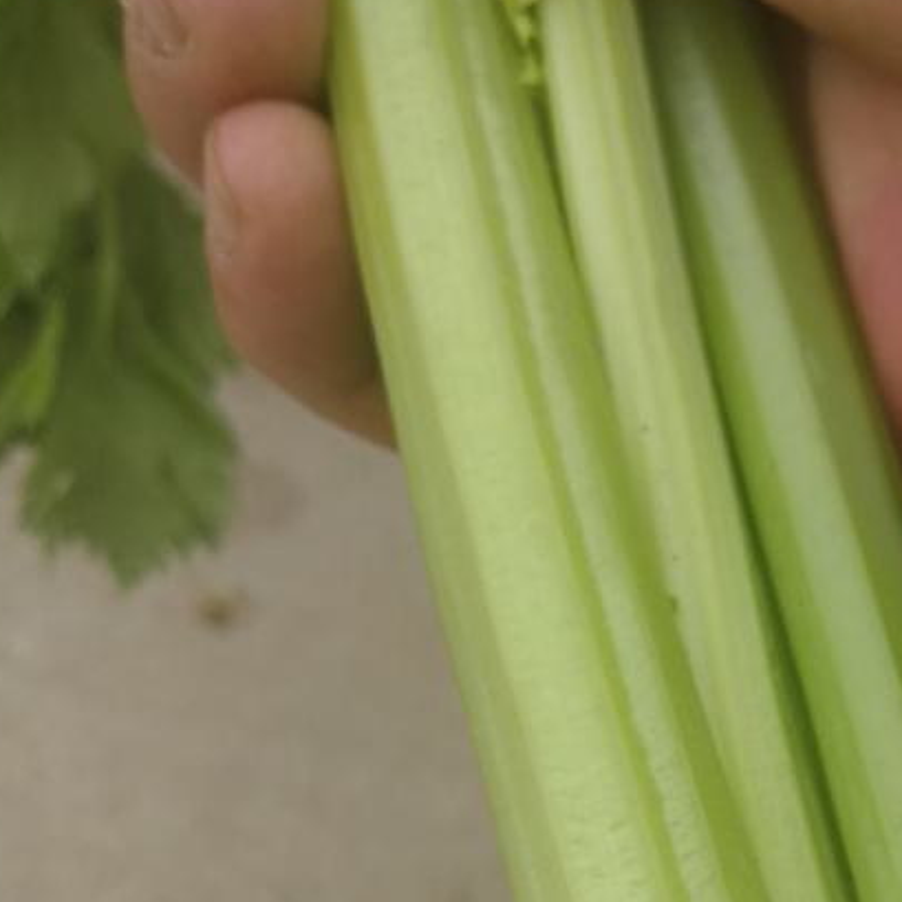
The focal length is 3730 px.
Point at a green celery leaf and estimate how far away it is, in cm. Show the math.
Location: (131, 455)
Endpoints: (126, 298), (133, 581)
Apparent size = √((133 - 126)² + (581 - 298)²) = 283 px
Physical size ≈ 3.4 cm
Depth = focal length · physical size / apparent size = 3730 · 3.4 / 283 = 44.8 cm
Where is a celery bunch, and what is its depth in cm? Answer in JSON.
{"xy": [757, 874], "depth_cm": 37.4}
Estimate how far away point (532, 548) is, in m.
0.375
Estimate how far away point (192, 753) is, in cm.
56.6
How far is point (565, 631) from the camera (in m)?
0.373
